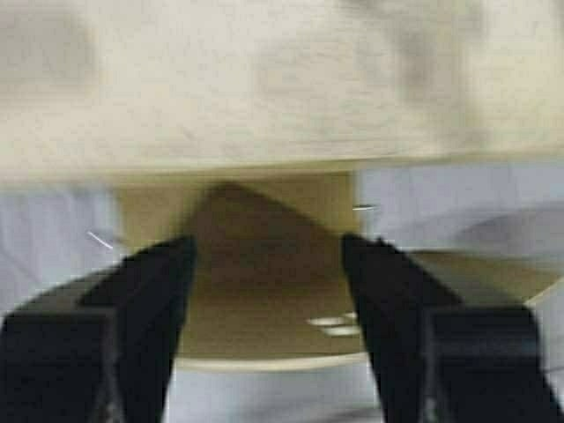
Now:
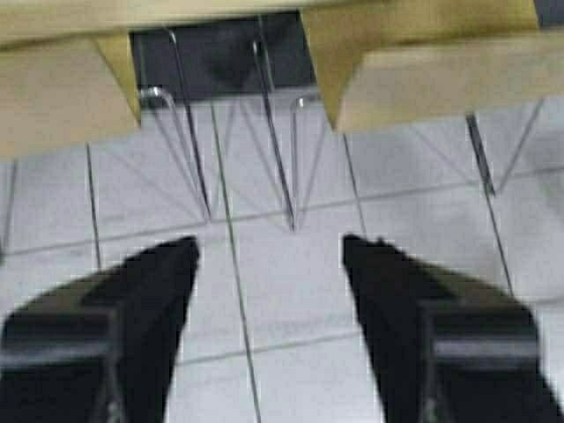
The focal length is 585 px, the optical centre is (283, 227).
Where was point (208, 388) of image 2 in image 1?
out of view
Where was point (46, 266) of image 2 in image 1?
out of view
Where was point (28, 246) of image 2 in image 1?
out of view
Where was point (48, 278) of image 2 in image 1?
out of view
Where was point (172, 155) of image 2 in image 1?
out of view
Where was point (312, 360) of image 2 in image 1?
out of view
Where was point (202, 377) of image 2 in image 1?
out of view
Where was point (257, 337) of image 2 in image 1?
out of view
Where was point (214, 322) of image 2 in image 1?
out of view
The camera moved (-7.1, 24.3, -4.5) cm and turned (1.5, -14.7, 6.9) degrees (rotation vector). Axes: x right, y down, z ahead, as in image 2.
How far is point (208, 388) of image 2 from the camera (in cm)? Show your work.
Match in image 1: out of view, so can't triangulate
Depth by eye ~ 117.0 cm
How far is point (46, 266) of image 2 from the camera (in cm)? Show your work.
Match in image 1: out of view, so can't triangulate
Depth by eye ~ 121.0 cm
